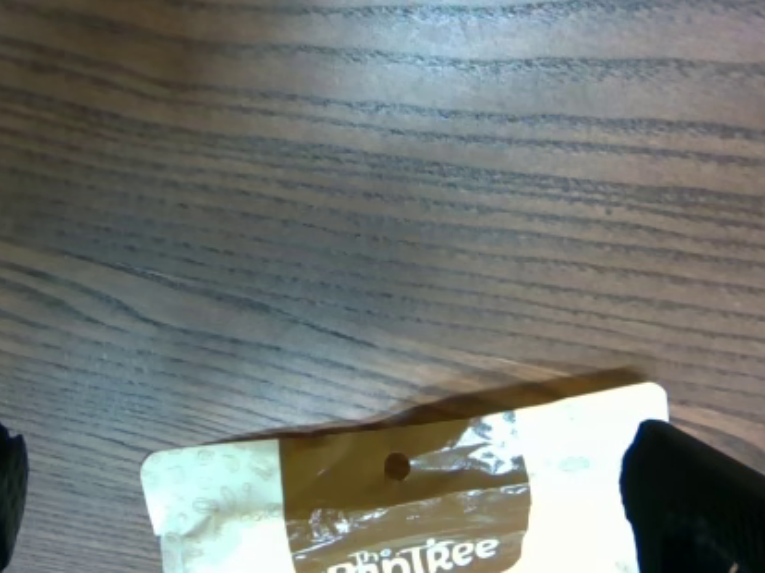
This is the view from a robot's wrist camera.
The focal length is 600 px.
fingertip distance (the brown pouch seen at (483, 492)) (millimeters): 100
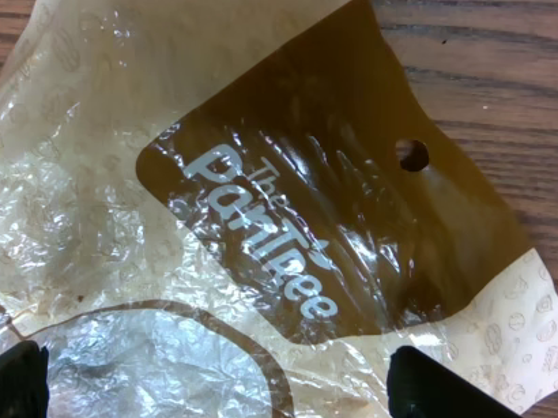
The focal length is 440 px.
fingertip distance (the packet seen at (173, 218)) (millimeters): 36
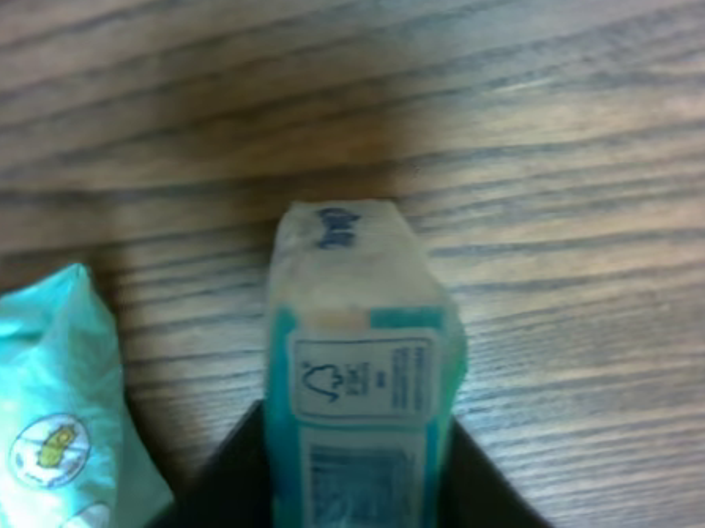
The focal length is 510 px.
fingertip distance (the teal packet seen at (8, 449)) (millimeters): 62
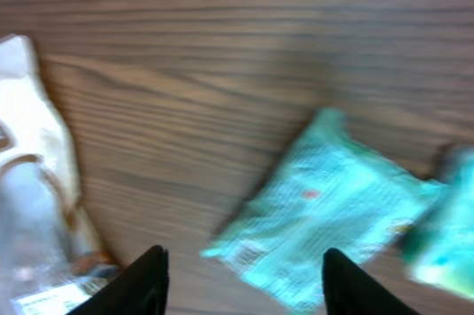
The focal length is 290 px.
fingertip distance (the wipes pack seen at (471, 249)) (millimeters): 120
